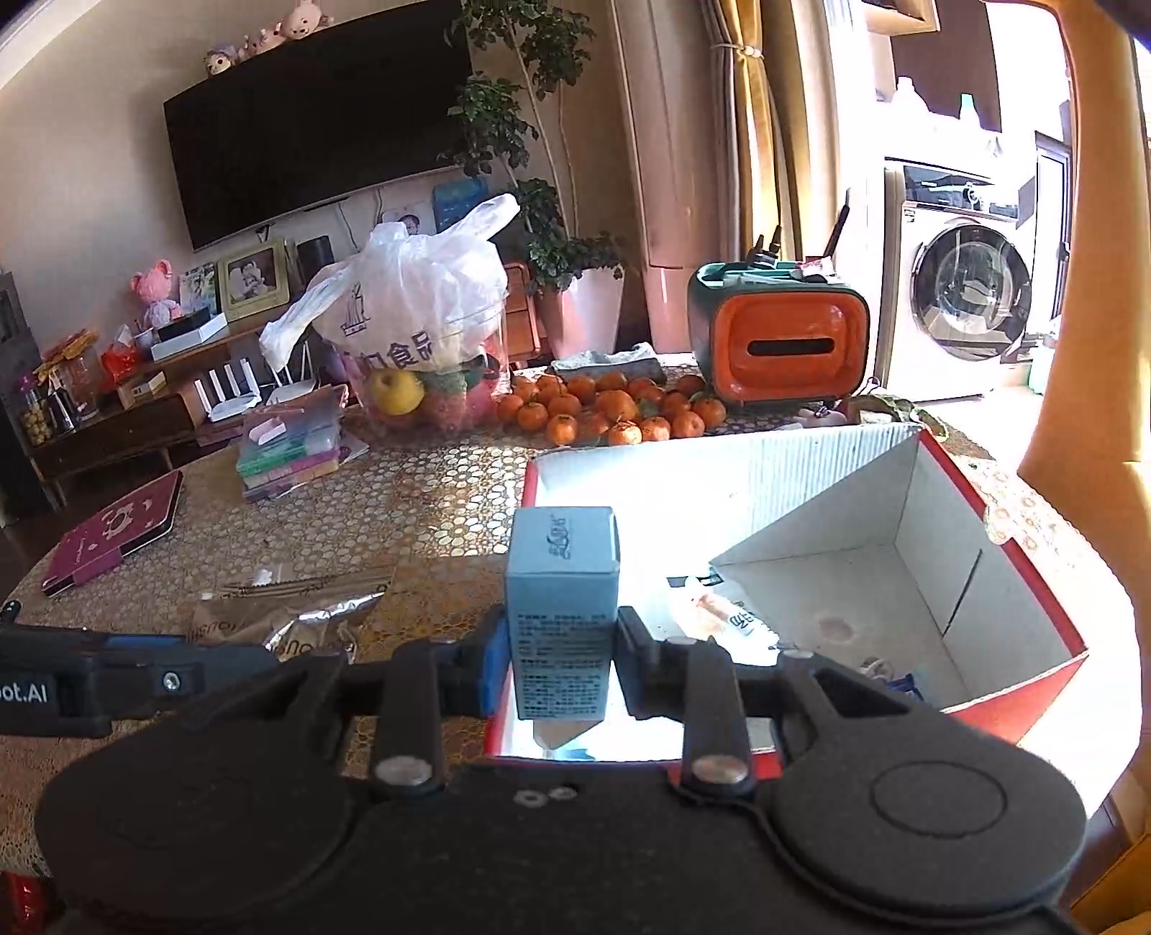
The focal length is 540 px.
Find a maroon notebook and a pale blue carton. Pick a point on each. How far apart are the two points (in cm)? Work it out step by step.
Maroon notebook: pixel (116, 531), depth ≈ 53.0 cm
Pale blue carton: pixel (564, 575), depth ≈ 12.3 cm
Gap in the image plane ≈ 60.1 cm
Depth gap = 53.0 - 12.3 = 40.7 cm
Straight-line distance = √(gap in the image plane² + depth gap²) = √(60.1² + 40.7²) = 72.6 cm
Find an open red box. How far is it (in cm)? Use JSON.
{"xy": [1008, 626], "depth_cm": 21.2}
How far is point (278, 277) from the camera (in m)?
1.735
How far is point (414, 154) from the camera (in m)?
1.540
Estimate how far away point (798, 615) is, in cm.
33.4
